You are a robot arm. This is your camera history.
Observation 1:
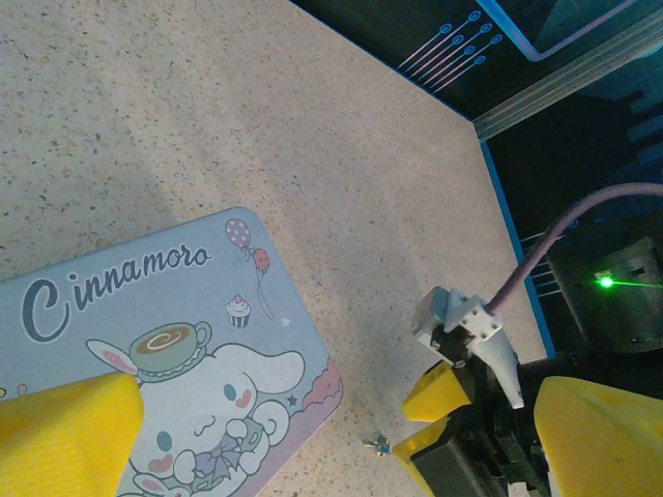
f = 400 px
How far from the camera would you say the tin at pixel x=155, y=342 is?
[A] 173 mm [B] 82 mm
A
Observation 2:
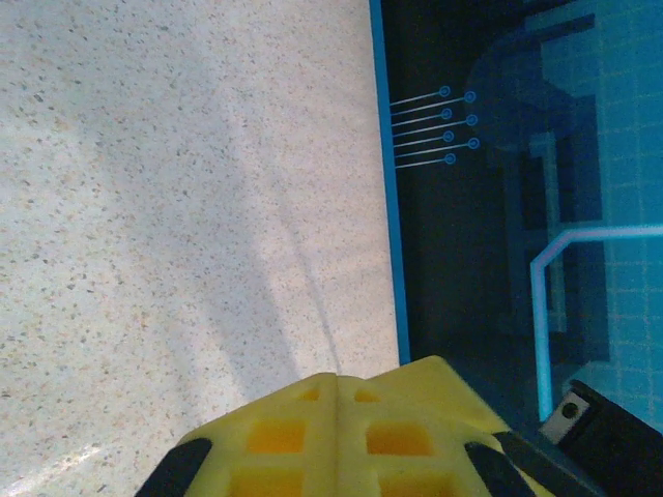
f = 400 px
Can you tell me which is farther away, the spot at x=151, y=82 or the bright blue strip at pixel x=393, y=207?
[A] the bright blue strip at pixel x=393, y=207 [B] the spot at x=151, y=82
A
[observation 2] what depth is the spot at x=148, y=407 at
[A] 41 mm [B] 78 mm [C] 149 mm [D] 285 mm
D
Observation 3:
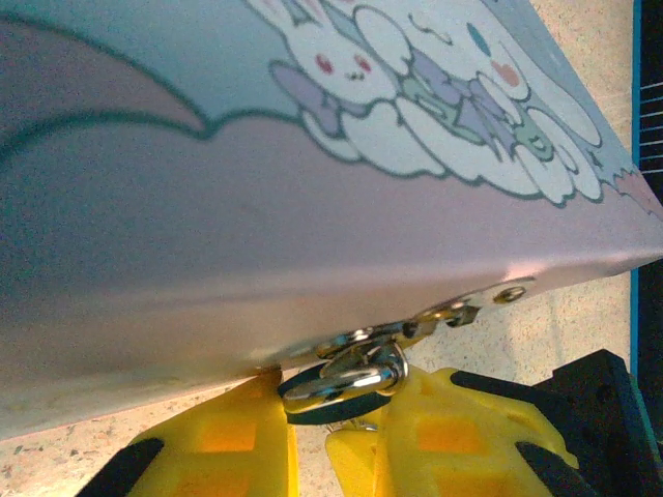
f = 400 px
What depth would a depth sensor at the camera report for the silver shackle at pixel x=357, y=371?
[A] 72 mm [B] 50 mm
A
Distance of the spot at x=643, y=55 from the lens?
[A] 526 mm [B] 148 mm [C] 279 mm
A
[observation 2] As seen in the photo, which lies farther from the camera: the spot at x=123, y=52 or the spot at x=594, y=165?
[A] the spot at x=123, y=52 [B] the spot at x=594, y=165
B
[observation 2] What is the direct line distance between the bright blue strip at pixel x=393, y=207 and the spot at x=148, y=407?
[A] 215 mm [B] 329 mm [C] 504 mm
C
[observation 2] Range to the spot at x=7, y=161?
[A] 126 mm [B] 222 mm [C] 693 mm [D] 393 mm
B
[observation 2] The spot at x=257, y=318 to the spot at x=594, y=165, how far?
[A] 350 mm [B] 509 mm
B
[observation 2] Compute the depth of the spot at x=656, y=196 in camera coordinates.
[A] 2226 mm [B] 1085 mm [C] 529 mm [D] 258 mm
C
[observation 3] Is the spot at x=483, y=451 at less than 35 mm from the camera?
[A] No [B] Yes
A
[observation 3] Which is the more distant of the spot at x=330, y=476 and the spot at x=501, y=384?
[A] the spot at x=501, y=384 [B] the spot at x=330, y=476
B
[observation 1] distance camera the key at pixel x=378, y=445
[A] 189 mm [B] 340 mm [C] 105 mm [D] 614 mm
B
